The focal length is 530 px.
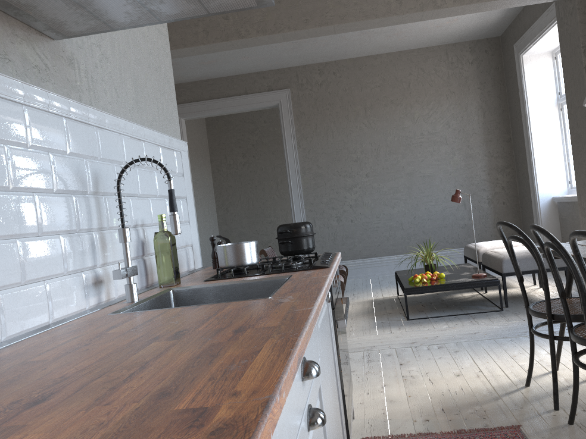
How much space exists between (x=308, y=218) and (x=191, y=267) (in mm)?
5429

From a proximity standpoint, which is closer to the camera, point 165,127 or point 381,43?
point 165,127

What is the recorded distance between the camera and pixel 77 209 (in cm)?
164

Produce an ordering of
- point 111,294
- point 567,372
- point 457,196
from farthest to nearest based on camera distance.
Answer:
point 457,196 > point 567,372 > point 111,294

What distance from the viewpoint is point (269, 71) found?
802cm

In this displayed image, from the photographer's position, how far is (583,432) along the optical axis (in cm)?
221

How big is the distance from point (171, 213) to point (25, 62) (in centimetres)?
60

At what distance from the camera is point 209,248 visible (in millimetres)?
9881

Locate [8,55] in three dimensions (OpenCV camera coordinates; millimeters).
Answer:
(-777, -448, 1466)

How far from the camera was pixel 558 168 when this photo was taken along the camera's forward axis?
669cm

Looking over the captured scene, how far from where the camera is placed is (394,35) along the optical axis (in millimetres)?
7013

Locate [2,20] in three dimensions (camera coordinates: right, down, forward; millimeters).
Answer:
(-789, -541, 1457)

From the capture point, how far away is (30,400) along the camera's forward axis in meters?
0.77

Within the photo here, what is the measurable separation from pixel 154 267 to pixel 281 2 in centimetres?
357

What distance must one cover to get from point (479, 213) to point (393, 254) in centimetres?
139

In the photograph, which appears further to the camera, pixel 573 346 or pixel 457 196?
pixel 457 196

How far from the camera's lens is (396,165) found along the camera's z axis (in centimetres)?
781

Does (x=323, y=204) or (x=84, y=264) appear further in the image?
(x=323, y=204)

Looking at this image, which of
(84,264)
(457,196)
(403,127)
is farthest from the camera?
(403,127)

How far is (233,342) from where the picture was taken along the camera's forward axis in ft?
3.17

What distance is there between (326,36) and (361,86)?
1.28 m

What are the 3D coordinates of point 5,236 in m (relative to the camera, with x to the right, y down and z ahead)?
(-0.70, 0.04, 1.31)

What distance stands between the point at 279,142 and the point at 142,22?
8814 millimetres
